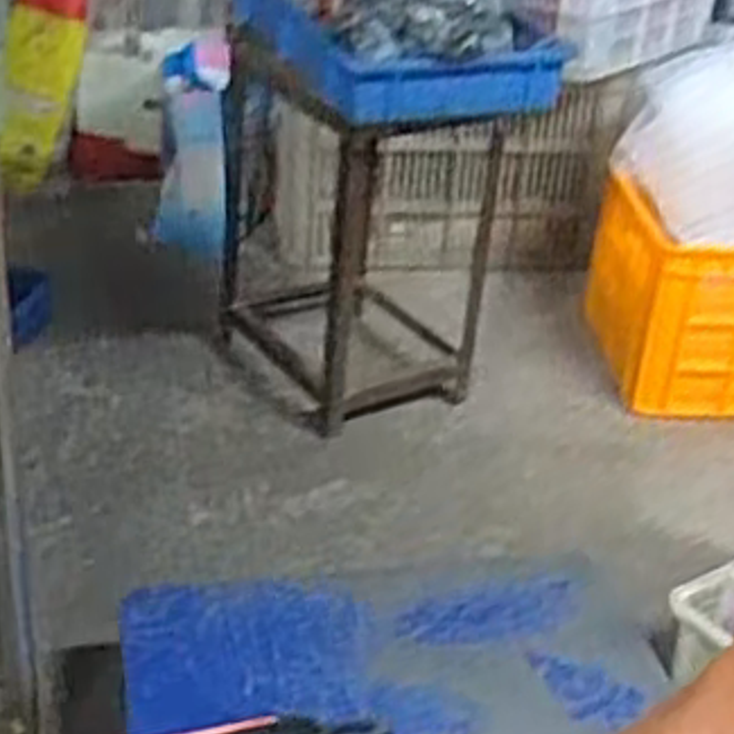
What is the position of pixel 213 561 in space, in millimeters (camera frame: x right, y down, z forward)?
(-181, 228, 1500)

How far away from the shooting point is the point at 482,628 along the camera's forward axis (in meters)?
1.226

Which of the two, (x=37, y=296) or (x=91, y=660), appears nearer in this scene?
(x=91, y=660)

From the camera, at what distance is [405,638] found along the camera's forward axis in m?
1.211

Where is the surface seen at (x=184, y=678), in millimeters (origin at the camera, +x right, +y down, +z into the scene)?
(-165, 280, 1142)

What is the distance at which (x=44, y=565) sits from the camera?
1430mm

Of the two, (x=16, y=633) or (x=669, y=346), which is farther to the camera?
(x=669, y=346)

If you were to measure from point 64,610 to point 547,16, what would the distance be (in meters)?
0.990

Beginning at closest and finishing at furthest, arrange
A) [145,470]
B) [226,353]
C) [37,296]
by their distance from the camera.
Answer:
[145,470], [226,353], [37,296]

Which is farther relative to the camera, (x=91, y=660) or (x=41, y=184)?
(x=41, y=184)

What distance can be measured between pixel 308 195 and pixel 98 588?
83.5cm

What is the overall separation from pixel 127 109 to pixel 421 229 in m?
0.591

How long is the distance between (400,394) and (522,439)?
0.185 metres

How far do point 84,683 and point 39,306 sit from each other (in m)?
0.873

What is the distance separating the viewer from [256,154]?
2.022 m

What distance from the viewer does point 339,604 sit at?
49.10 inches

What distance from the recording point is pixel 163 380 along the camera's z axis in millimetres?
1776

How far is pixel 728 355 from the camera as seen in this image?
5.696ft

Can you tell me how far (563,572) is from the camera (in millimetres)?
1337

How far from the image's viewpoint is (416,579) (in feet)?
4.311

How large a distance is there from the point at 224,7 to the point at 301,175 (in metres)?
0.528

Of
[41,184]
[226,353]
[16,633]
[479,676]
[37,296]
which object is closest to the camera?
[479,676]

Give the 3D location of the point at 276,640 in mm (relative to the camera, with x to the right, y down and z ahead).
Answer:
(-85, 256, 1191)
